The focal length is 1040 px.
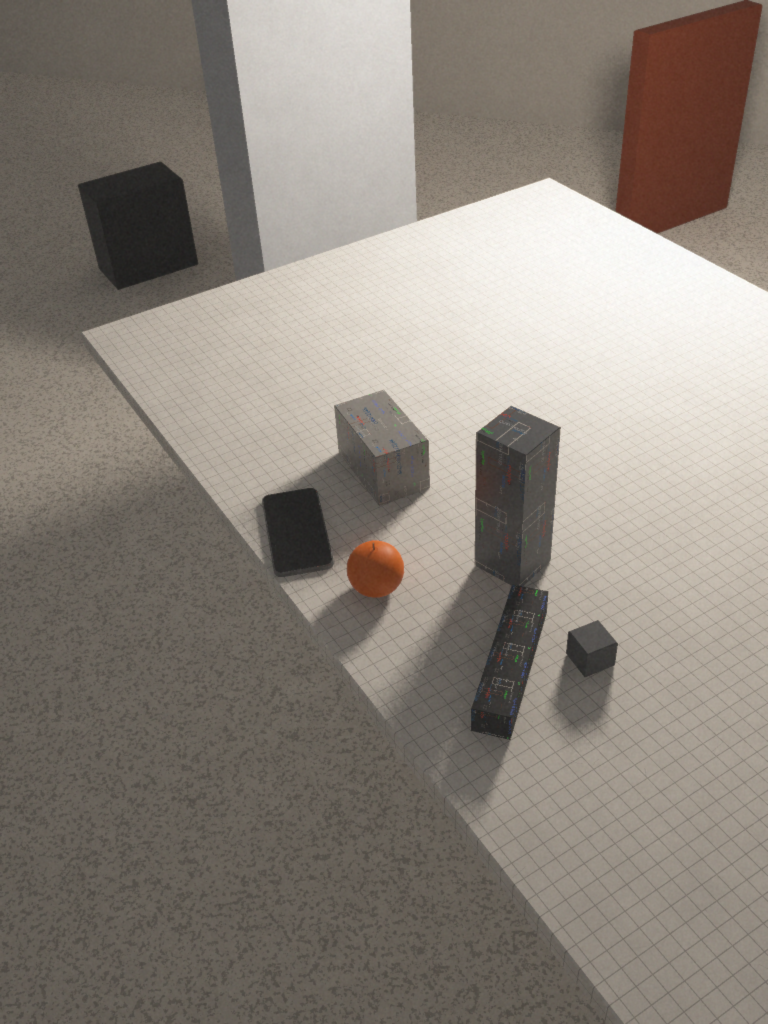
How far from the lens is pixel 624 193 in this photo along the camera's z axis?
122.28 inches

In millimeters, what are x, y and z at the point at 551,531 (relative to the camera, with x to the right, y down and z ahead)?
(199, 23, 1240)

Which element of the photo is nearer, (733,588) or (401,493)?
(733,588)

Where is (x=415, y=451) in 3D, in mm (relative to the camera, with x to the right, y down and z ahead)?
(40, -78, 1339)

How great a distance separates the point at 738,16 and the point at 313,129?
1434 mm

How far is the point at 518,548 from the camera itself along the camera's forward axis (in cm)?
119.9

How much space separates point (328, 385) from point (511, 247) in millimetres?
524

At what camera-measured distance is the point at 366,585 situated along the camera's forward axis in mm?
1208

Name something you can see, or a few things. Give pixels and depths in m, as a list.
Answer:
- block (591, 648): 1.117 m

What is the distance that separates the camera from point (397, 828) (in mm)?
1718

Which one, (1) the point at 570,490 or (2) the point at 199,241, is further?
(2) the point at 199,241

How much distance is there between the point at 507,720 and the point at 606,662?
14.7 centimetres

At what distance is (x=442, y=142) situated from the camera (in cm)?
386.6

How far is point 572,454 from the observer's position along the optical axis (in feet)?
4.694

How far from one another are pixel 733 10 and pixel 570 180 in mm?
782

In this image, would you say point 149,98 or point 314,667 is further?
point 149,98

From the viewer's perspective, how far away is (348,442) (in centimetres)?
140.1

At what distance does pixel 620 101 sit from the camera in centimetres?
379.8
